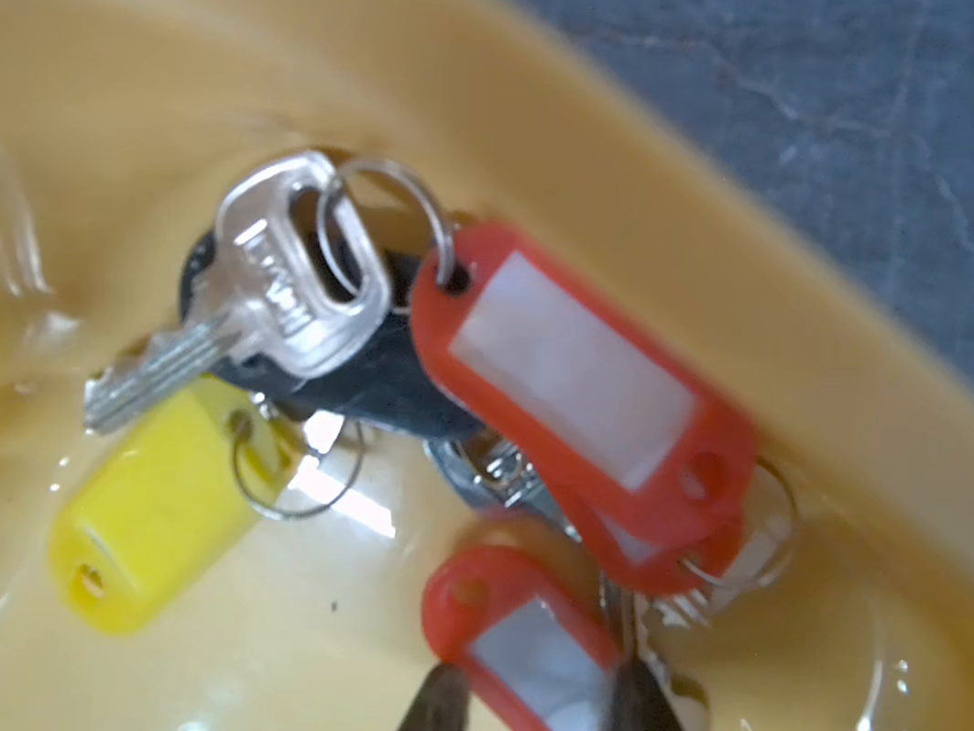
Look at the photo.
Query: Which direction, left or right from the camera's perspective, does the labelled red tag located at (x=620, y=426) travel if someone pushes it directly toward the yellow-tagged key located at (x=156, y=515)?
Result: left
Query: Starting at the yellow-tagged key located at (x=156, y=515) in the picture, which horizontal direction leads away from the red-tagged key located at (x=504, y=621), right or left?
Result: left
